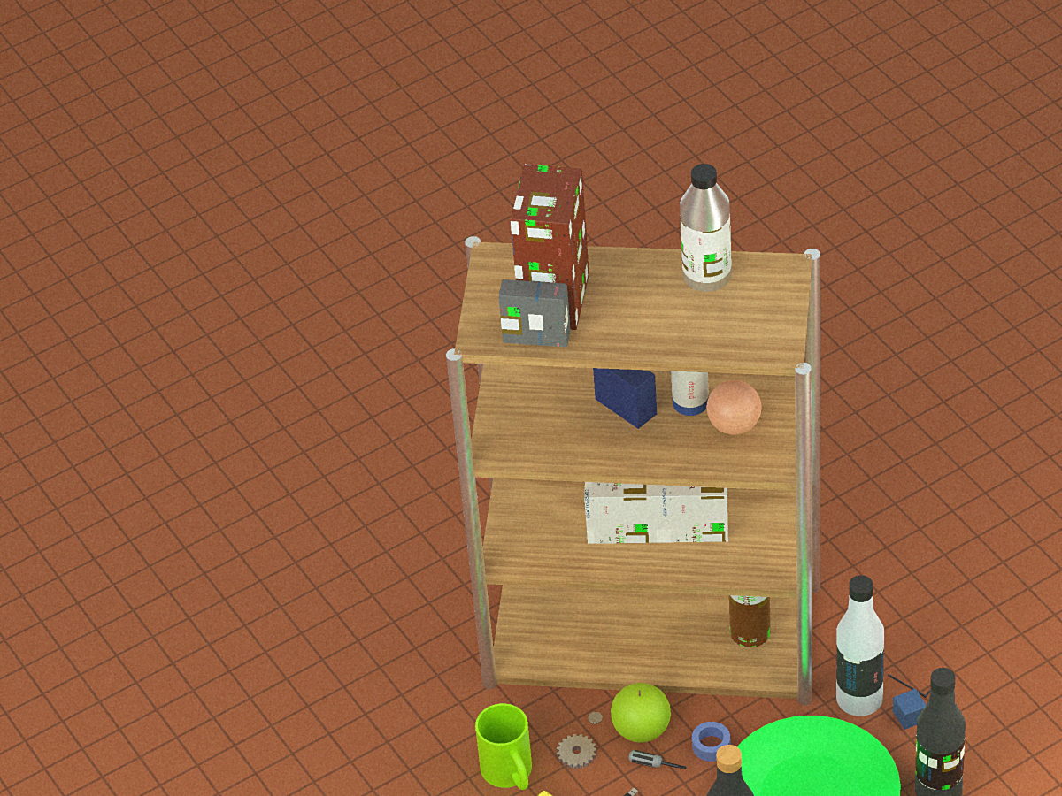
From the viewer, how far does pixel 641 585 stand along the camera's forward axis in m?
4.617

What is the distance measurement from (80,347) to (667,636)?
101.0cm

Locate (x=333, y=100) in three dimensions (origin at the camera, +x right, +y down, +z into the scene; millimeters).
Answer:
(-300, -452, 5574)

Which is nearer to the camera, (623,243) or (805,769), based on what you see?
(805,769)

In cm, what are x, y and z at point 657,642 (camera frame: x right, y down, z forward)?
(16.5, 32.1, 481.4)

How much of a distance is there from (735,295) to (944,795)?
71.8 cm

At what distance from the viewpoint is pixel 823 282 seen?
17.242 ft

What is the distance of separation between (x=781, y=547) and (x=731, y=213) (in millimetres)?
852

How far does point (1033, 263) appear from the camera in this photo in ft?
17.247

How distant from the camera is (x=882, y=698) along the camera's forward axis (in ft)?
15.558

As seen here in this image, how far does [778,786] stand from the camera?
183.39 inches

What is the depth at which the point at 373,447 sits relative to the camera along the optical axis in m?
5.093

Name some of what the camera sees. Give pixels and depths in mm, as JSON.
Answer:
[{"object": "bottle", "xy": [705, 232], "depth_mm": 4305}]

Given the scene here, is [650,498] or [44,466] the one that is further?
[44,466]

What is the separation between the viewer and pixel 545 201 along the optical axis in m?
4.245

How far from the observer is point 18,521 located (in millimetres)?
5040

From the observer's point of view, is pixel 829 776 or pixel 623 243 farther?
pixel 623 243

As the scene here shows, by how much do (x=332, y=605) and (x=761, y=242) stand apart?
883mm
